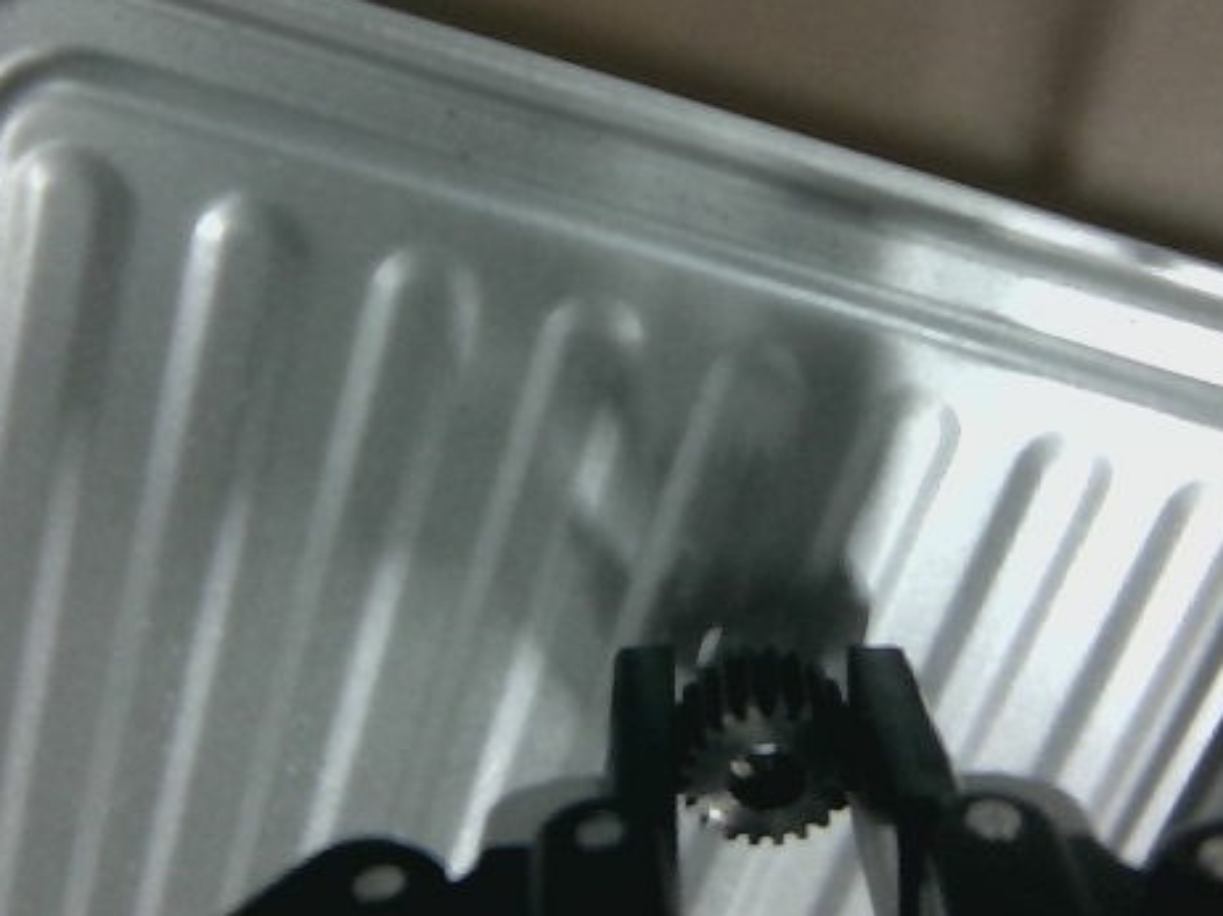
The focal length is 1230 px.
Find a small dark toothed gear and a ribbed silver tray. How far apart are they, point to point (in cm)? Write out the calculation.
Small dark toothed gear: pixel (761, 718), depth ~ 13.5 cm
Ribbed silver tray: pixel (313, 364), depth ~ 14.2 cm
Offset in the image plane ~ 6.4 cm
Depth offset = 14.2 - 13.5 = 0.7 cm
Straight-line distance = sqrt(offset in the image plane**2 + depth offset**2) = sqrt(6.4**2 + 0.7**2) = 6.4 cm
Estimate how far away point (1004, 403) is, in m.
0.145
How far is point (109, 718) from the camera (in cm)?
15.7
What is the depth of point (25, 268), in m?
0.138
